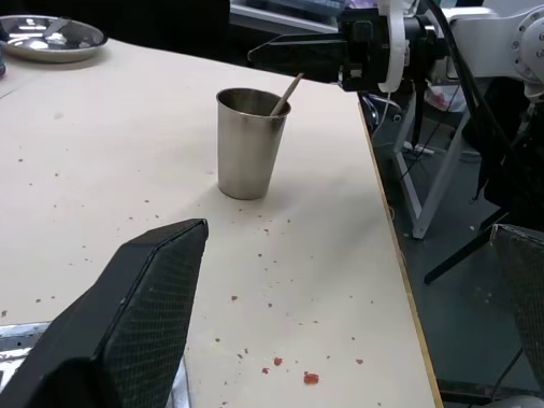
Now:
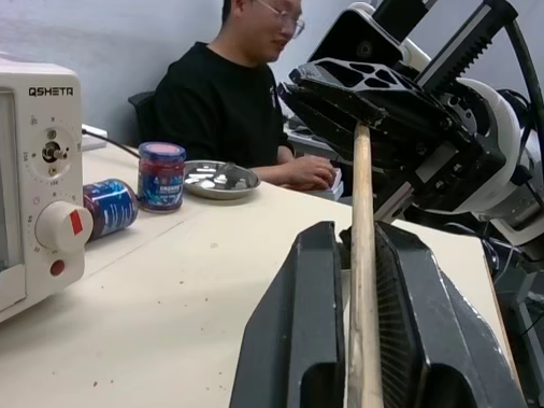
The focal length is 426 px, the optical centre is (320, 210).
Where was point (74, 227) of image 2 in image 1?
out of view
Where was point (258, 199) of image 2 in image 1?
[108, 60]
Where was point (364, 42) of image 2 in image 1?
out of view
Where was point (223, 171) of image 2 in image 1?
[56, 28]
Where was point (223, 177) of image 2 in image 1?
[58, 36]
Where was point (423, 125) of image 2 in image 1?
moved
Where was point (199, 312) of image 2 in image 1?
[49, 190]
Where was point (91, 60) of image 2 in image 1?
out of view
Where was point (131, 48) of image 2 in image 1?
out of view
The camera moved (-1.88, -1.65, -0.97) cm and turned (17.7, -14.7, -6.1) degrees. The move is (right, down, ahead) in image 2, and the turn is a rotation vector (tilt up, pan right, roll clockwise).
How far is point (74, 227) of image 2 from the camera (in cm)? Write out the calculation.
Match in image 1: out of view, so can't triangulate
Depth ≈ 30.8 cm
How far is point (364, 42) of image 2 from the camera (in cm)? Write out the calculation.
Match in image 1: out of view, so can't triangulate
Depth ≈ 21.4 cm
